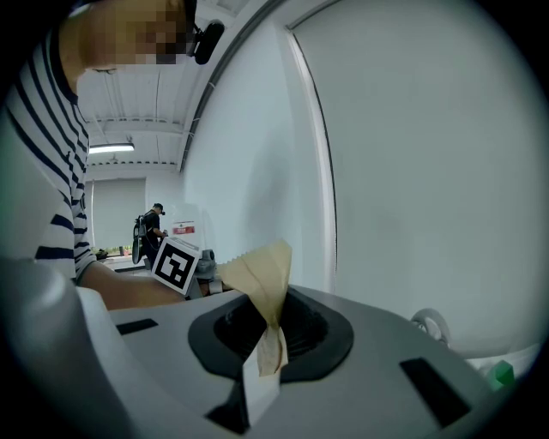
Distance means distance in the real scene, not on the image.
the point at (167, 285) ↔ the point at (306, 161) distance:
41.2 cm.
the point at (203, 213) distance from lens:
108.5 cm.
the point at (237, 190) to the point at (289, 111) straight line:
37.5 cm.
